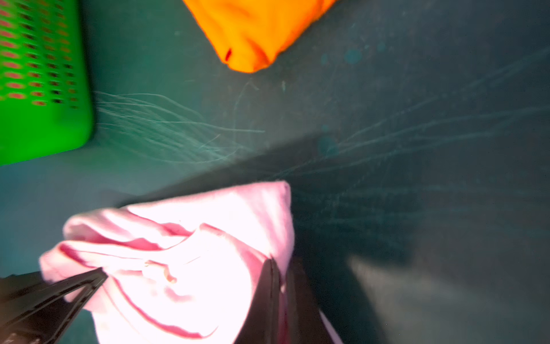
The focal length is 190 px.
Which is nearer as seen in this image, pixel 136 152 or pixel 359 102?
pixel 359 102

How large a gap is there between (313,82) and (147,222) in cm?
17.3

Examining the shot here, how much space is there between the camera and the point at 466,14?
0.266ft

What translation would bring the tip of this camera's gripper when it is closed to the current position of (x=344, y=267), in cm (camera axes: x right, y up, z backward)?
(3.6, -0.3, -1.7)

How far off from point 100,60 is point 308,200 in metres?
0.24

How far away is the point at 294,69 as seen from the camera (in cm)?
11.2

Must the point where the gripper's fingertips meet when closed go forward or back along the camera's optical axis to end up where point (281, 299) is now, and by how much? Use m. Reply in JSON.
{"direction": "back", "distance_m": 0.019}

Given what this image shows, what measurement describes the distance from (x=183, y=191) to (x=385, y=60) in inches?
6.28

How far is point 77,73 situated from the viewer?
18.5cm

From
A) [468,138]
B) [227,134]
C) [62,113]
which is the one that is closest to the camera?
[468,138]

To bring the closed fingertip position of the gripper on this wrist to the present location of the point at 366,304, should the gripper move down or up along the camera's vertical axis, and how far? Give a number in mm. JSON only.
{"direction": "down", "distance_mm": 21}

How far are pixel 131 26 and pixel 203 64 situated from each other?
92 millimetres

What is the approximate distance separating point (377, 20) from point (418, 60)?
0.089 feet

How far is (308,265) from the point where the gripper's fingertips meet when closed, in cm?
3.2

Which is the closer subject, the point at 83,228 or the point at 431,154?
the point at 431,154

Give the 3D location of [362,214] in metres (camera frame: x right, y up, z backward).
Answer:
(0.048, -0.024, -0.105)

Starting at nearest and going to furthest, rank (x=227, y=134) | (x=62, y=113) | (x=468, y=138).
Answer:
(x=468, y=138)
(x=227, y=134)
(x=62, y=113)

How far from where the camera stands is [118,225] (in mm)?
183

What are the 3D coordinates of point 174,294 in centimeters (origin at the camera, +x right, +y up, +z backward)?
(-8.6, -10.3, -16.6)

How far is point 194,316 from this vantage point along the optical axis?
0.16 m

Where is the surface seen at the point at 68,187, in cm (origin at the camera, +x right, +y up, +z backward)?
(-26.6, -2.5, -24.8)

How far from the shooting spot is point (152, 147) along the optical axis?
0.17 metres

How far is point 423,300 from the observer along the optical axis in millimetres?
96

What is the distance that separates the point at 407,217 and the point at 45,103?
28.1cm

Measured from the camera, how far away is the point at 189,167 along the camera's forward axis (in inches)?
6.04

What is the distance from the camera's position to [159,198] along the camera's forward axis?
0.17 metres
